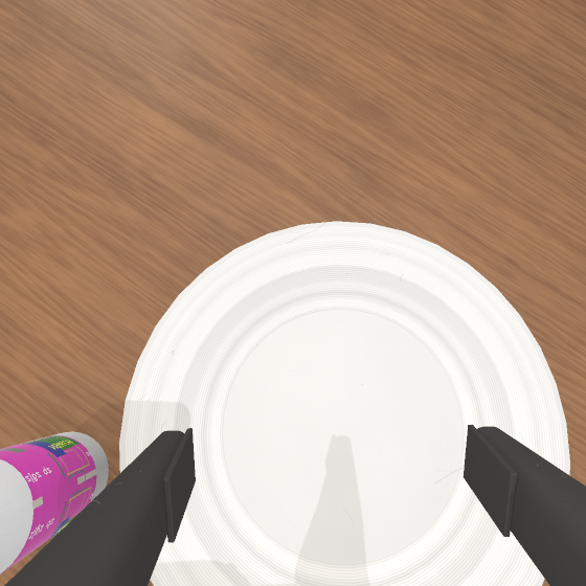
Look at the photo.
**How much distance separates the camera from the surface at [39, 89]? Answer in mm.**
267 mm

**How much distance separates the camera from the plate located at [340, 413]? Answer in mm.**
225 mm

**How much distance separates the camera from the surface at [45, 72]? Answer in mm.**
271 mm

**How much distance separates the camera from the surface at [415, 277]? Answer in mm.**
235 mm

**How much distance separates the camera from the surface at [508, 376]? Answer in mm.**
225 mm

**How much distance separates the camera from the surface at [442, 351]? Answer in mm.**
234 mm

